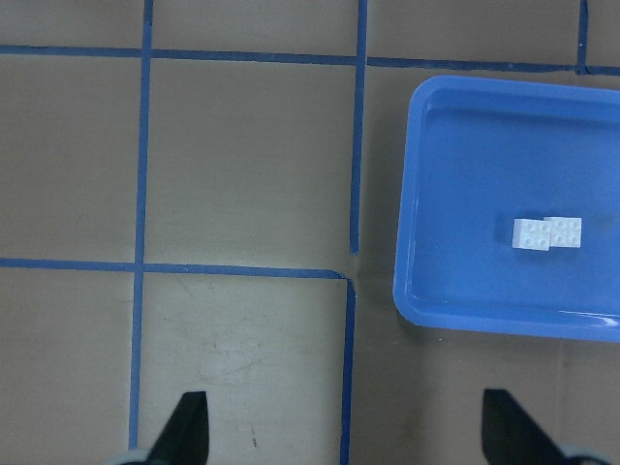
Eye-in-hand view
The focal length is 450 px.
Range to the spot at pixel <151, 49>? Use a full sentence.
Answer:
In this image, the depth of the spot at pixel <151, 49> is roughly 50.5 cm.
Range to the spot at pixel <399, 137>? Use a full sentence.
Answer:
In this image, the depth of the spot at pixel <399, 137> is roughly 50.4 cm.
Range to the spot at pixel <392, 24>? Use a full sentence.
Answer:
In this image, the depth of the spot at pixel <392, 24> is roughly 50.3 cm.
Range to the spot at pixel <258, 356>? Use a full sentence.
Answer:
In this image, the depth of the spot at pixel <258, 356> is roughly 50.8 cm.
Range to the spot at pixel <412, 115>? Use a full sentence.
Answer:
In this image, the depth of the spot at pixel <412, 115> is roughly 47.1 cm.
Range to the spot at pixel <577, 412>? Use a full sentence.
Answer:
In this image, the depth of the spot at pixel <577, 412> is roughly 50.5 cm.
